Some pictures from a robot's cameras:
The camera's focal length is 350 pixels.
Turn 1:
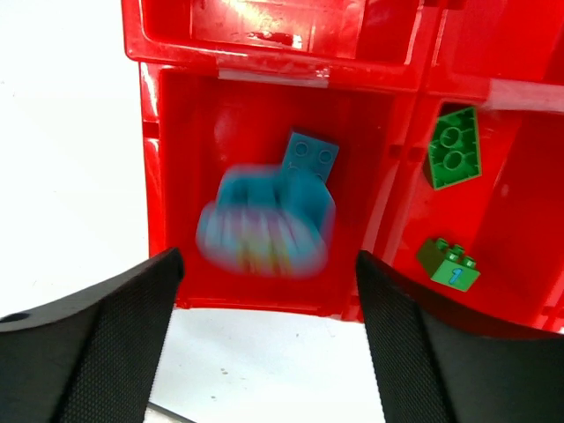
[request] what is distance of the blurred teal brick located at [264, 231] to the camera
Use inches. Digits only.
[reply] 6.8
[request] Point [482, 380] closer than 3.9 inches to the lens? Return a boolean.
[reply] true
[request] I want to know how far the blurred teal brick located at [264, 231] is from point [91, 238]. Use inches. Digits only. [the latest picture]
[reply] 6.5
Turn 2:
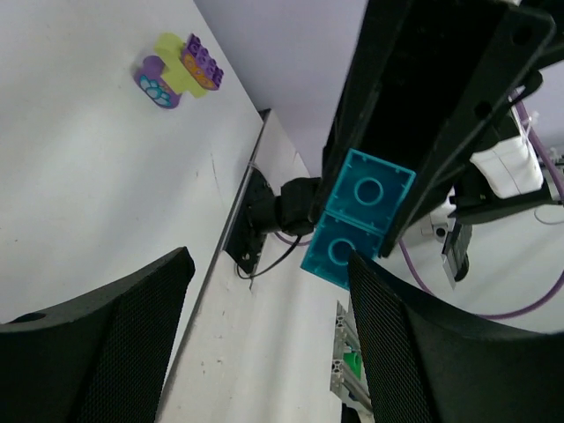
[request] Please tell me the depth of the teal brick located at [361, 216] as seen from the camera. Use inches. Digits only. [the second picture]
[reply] 6.4
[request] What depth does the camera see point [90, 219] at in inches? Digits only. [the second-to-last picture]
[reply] 10.1
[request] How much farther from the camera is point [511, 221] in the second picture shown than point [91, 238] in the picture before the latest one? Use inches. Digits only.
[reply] 29.8
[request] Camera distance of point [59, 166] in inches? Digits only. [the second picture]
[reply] 13.1
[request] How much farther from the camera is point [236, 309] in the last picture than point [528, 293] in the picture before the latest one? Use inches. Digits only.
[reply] 12.7
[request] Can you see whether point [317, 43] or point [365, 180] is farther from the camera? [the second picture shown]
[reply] point [317, 43]
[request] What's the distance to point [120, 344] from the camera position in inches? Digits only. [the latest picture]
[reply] 3.5
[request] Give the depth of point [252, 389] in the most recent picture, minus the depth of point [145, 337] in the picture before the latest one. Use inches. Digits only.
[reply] 17.3
